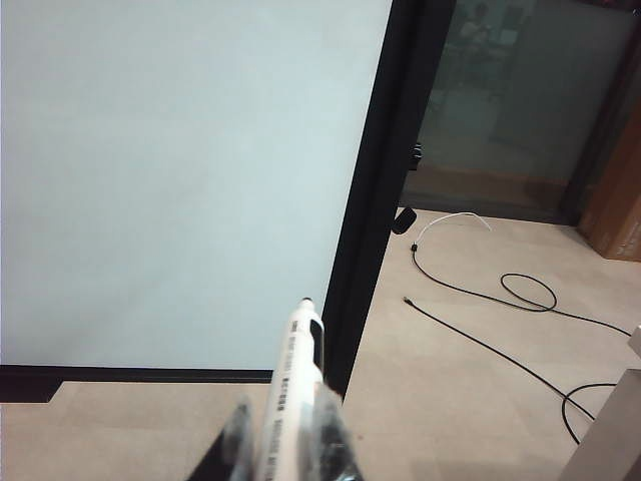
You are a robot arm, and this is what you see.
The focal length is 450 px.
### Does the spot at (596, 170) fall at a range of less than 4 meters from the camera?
Yes

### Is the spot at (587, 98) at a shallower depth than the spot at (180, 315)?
No

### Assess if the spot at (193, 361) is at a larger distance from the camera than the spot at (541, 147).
No

